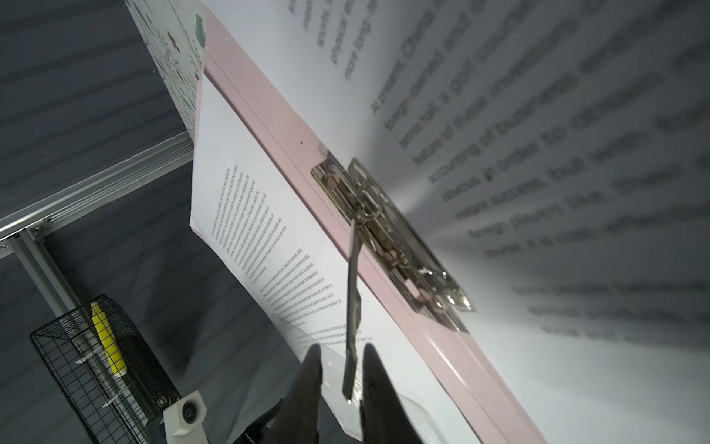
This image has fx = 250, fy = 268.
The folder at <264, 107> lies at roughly 13.3 cm from the camera.
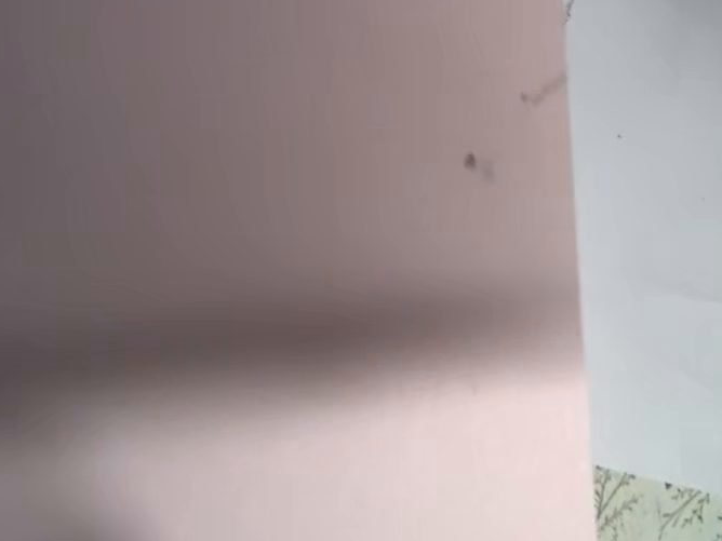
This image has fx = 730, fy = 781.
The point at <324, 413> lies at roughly 10.7 cm from the camera.
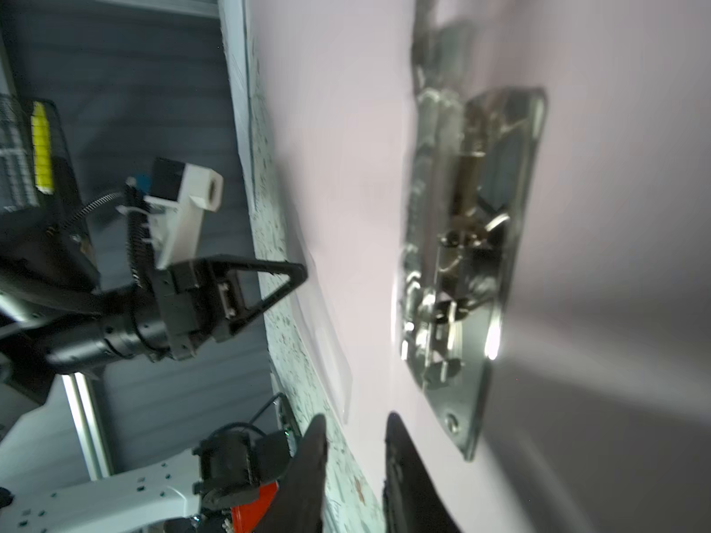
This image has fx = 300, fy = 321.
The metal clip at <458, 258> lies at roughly 9.3 cm from the camera.
